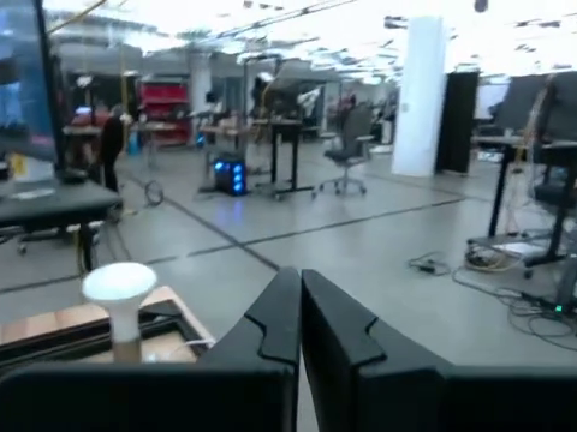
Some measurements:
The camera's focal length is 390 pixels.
1. Which object lies further away from the lens, the spot at <410, 331> or the spot at <248, 228>?
The spot at <248, 228>
2. whether the spot at <143, 312> is farther from the viewer than the spot at <93, 82>
No
3. Tell me whether the spot at <285, 40> is closer to the camera than the spot at <487, 304>.
No
4. What's the distance to the spot at <456, 138> from the camera position?
Approx. 20.1 feet
5. Can you measure the spot at <487, 304> to the spot at <93, 82>?
Approx. 16.5 feet
6. What is the direct line distance between the spot at <456, 138> and the spot at <285, 40>?
Approx. 9.7 feet
